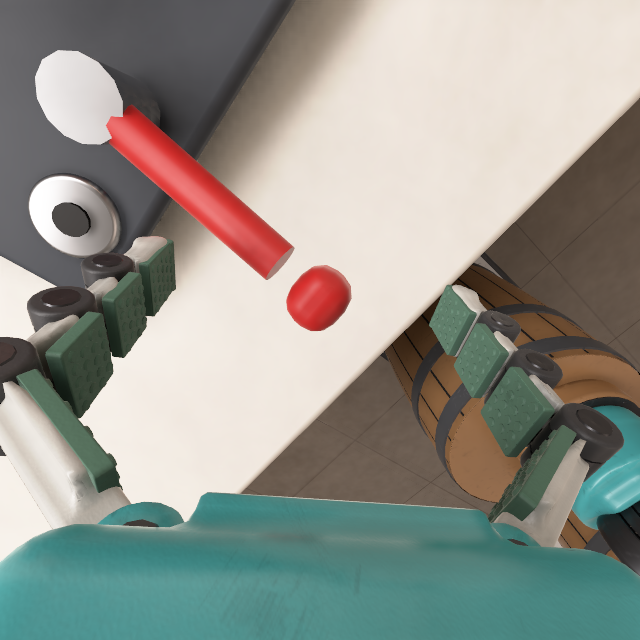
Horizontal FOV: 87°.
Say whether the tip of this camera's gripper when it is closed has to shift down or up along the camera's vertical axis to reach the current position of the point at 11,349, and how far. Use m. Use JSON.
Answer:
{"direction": "down", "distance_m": 0.021}

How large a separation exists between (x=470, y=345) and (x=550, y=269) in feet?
4.689

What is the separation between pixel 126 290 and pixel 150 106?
0.142 meters

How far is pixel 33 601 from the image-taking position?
31mm

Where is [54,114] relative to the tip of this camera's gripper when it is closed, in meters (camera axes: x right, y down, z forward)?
(-0.117, -0.078, 0.004)

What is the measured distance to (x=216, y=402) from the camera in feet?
1.173

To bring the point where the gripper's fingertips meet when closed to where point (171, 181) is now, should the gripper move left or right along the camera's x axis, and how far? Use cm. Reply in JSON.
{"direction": "left", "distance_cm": 6.6}

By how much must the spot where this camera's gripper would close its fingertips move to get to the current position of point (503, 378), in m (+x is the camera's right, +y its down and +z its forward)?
(0.061, 0.034, -0.041)

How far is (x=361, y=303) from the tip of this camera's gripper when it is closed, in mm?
177

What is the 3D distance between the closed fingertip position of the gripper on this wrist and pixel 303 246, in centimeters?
15.0

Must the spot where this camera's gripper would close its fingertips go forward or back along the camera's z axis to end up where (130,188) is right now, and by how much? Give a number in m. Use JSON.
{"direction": "forward", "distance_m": 0.075}

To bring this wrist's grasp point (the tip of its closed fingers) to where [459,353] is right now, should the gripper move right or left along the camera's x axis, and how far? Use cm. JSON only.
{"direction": "right", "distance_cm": 6.3}

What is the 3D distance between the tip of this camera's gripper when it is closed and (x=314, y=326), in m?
0.022

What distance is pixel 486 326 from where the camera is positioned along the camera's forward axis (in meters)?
0.125

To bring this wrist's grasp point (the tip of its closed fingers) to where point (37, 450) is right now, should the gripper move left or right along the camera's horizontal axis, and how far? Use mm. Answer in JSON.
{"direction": "left", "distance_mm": 48}

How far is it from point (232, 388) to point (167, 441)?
0.340 feet

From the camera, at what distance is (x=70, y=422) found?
6.2 centimetres

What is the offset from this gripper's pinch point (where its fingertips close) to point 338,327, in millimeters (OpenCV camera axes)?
(21, 22, 182)

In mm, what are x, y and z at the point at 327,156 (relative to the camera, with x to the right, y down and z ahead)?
(6, -126, 261)

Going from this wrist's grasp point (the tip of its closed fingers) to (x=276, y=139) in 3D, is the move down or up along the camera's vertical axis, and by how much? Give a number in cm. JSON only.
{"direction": "up", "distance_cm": 11.9}
